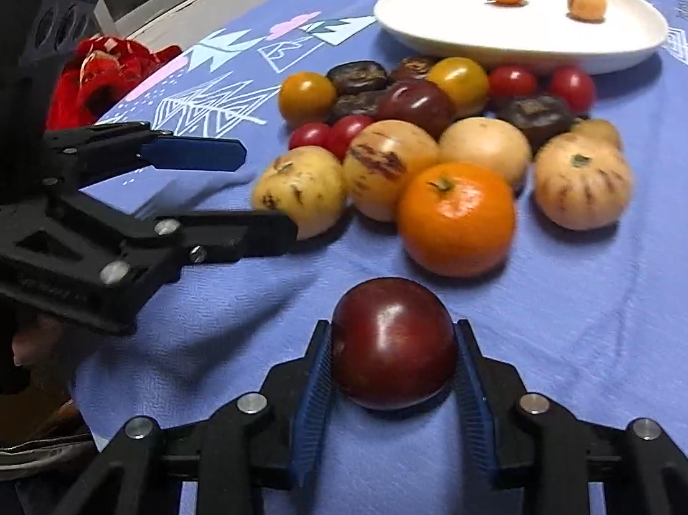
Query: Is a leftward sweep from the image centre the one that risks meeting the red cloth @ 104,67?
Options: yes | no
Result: yes
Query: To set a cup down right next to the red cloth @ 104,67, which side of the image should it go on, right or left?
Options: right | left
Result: left
